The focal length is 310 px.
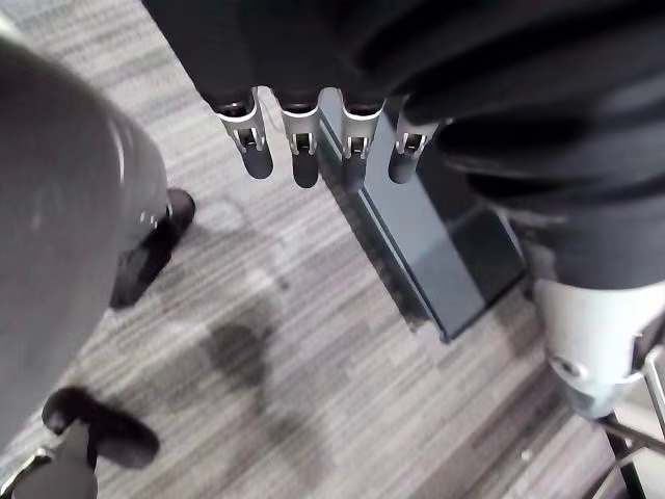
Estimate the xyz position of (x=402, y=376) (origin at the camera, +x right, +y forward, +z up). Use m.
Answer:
(0.133, 0.699, -0.259)

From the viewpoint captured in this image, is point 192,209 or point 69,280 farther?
point 192,209

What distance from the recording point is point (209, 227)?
0.57 meters

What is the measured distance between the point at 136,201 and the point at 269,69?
19.9 cm

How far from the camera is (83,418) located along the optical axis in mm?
497

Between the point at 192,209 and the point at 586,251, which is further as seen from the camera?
the point at 192,209

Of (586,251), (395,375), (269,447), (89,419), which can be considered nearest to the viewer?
(586,251)

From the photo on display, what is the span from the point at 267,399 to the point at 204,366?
13.5 centimetres

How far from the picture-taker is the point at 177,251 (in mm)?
554

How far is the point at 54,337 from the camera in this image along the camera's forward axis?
0.15m

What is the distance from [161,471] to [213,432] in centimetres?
10.0

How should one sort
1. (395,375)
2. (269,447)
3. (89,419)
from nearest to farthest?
(89,419)
(269,447)
(395,375)

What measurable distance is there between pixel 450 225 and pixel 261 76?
21.00 inches

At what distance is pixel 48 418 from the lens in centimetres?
47.8

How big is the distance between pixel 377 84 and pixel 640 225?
61 millimetres

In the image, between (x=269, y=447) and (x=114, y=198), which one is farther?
(x=269, y=447)

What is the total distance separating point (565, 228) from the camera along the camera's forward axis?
69 millimetres

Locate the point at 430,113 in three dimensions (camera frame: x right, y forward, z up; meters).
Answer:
(0.020, 0.072, 0.033)

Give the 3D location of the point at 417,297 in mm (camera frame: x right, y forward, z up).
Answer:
(131, 555, -67)

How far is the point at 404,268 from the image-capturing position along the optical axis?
0.55 metres

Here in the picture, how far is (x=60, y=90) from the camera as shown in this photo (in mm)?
132

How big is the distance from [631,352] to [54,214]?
21.3 cm

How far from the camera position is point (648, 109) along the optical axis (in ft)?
0.16
